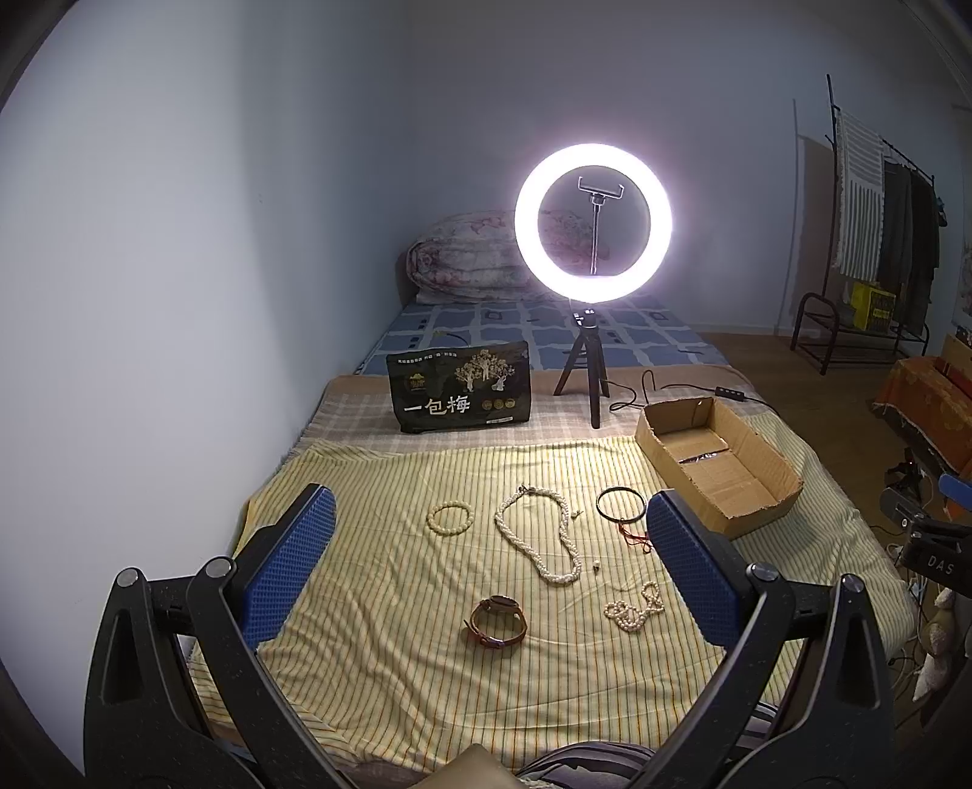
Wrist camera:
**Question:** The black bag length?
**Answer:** 234 millimetres

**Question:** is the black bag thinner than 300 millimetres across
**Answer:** yep

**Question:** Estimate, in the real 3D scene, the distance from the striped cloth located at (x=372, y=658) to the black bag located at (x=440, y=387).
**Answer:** 431 millimetres

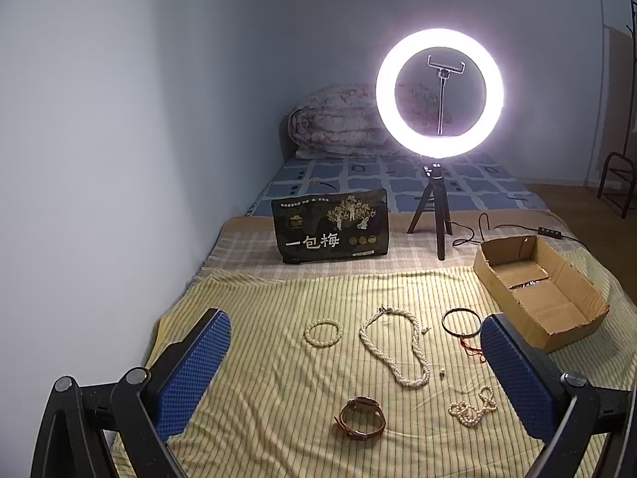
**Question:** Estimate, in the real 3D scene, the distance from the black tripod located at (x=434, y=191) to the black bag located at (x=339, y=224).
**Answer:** 214 millimetres

